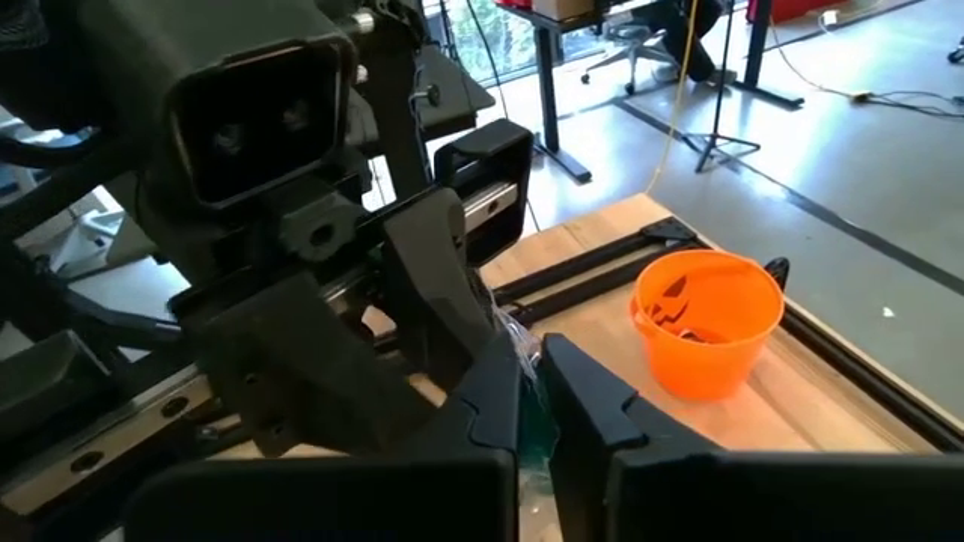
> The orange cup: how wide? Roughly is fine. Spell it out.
Fourteen centimetres
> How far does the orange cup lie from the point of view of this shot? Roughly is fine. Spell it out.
Fifty-nine centimetres
